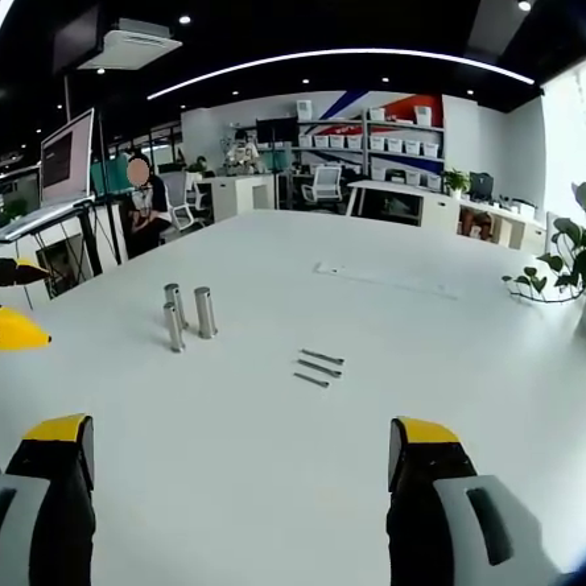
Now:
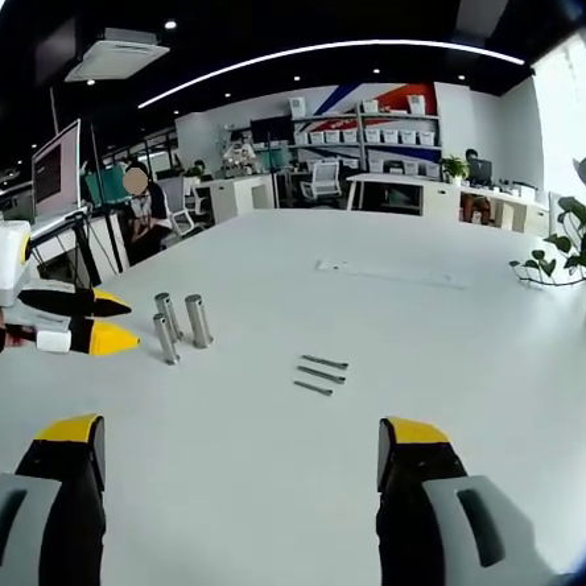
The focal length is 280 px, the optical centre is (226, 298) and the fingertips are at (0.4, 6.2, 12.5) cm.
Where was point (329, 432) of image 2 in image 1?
[326, 421]
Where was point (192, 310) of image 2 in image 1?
[200, 302]
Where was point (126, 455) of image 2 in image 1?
[125, 442]
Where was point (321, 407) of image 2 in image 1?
[319, 400]
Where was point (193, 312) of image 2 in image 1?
[201, 303]
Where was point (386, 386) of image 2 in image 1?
[380, 384]
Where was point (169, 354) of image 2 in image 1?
[176, 342]
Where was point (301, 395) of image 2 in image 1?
[299, 388]
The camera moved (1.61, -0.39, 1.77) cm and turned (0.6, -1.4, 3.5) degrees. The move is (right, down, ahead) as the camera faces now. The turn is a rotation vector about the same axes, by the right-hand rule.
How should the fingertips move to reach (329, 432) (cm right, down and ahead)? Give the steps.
In image 1: (326, 421)
Lens distortion: too large to triangulate
Depth by eye: about 20.2 cm
Right of the camera: about 8.5 cm
Down from the camera: about 11.1 cm
Offset = (right, down, depth) - fingertips = (8.5, 11.1, 20.2) - (0.4, 6.2, 12.5) = (8.1, 4.9, 7.7) cm
Would the fingertips close on that exact spot? no
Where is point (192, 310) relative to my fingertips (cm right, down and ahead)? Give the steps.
In image 1: (200, 302)
Lens distortion: too large to triangulate
Depth by eye: about 32.0 cm
Right of the camera: about -4.0 cm
Down from the camera: about 1.5 cm
Offset = (right, down, depth) - fingertips = (-4.0, 1.5, 32.0) - (0.4, 6.2, 12.5) = (-4.4, -4.7, 19.5) cm
Would the fingertips close on that exact spot? no
